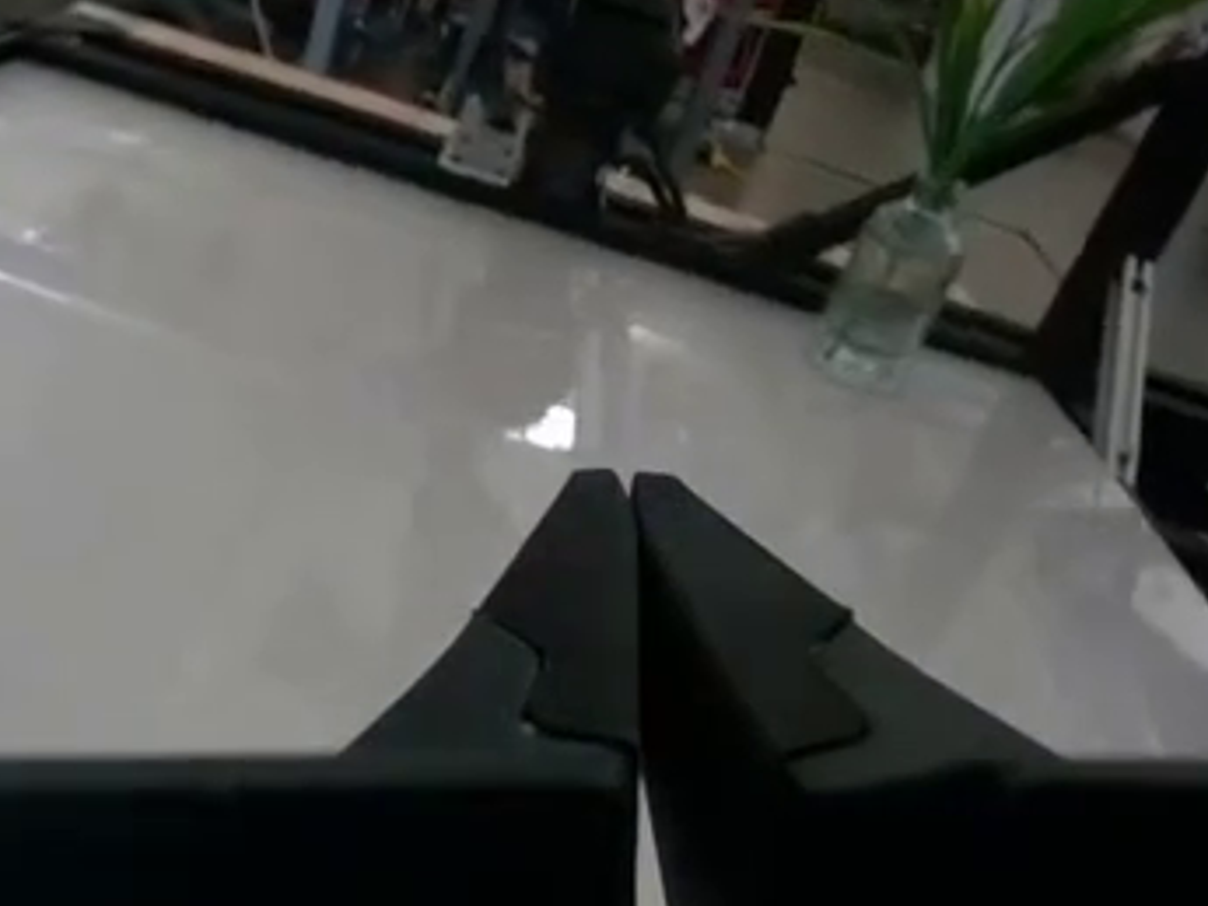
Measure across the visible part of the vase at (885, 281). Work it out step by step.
Physical size ≈ 5.9 cm
Opposite edges: (848, 262), (939, 308)
Apparent size = sqrt((939 - 848)^2 + (308 - 262)^2) = 102 px
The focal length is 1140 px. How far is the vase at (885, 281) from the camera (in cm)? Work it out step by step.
Depth = focal length * physical size / apparent size = 1140 * 5.9 / 102 = 65.9 cm
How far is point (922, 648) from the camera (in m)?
0.46
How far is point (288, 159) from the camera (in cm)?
73.2
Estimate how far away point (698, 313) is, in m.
0.71
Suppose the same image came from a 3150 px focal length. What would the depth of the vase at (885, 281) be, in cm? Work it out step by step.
Depth = focal length * physical size / apparent size = 3150 * 5.9 / 102 = 182.2 cm
